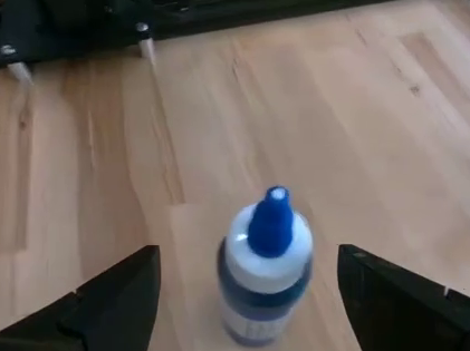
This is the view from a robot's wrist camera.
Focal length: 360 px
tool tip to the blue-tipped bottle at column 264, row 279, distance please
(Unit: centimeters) 0.9
